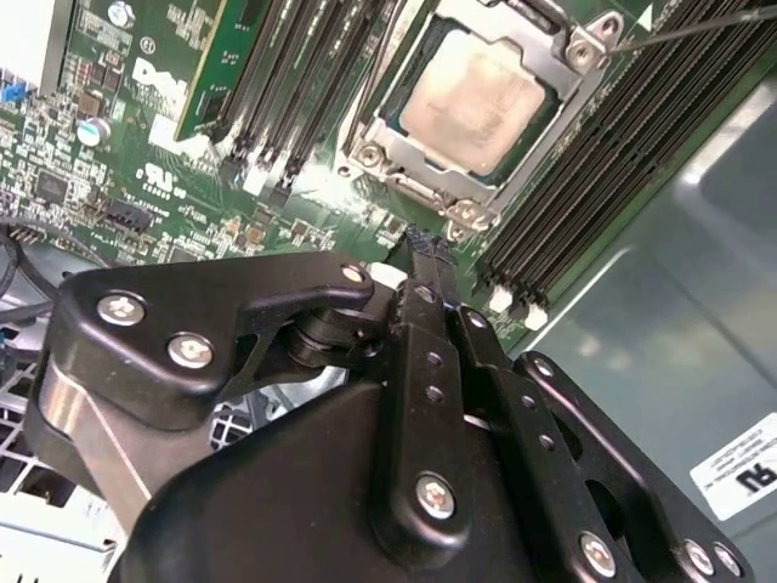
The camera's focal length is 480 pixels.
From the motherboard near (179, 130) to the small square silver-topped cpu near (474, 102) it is 0.102 m.
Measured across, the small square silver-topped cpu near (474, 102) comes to 0.043 m.
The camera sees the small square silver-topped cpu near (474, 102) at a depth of 0.174 m.
